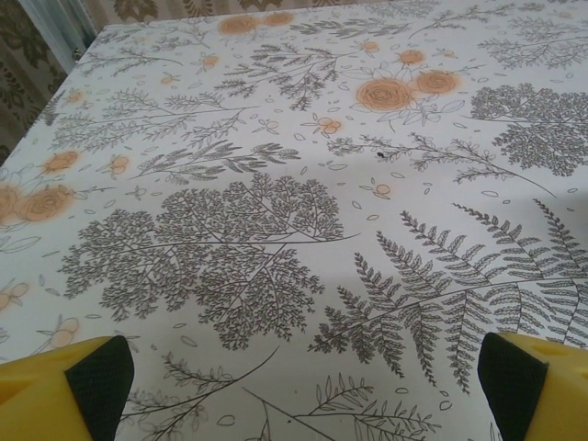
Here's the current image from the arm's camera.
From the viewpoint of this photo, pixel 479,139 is 22.6 cm away.
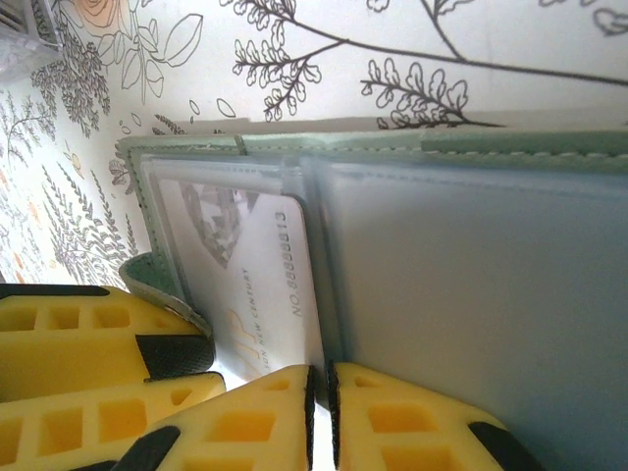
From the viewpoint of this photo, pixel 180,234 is 11.4 cm away.
